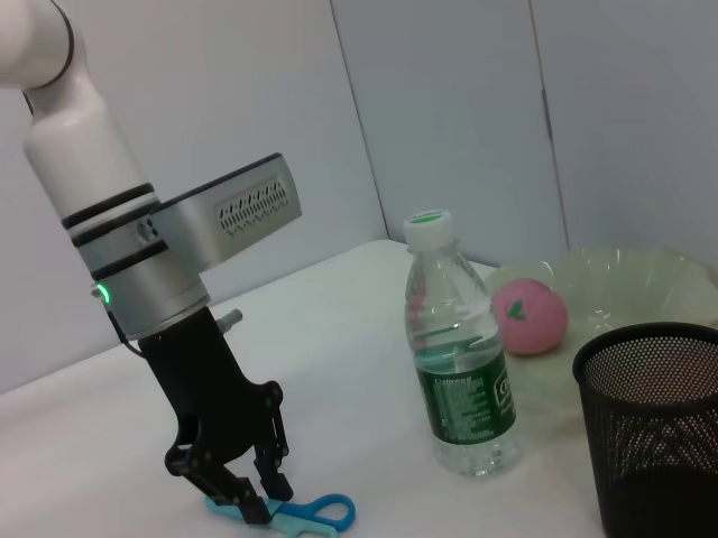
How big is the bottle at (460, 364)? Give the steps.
Actual size ≈ 18.3 cm
Endpoints: (424, 212), (487, 476)
Apparent size = √((487 - 424)² + (476 - 212)²) = 271 px
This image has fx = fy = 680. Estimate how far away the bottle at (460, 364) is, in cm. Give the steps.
Distance = focal length × actual size / apparent size = 680 × 18.3 / 271 = 45.9 cm
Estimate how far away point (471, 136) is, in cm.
74.4
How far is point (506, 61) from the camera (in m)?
0.65
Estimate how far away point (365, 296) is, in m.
0.82
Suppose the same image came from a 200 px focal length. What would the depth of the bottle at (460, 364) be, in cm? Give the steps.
Distance = focal length × actual size / apparent size = 200 × 18.3 / 271 = 13.5 cm
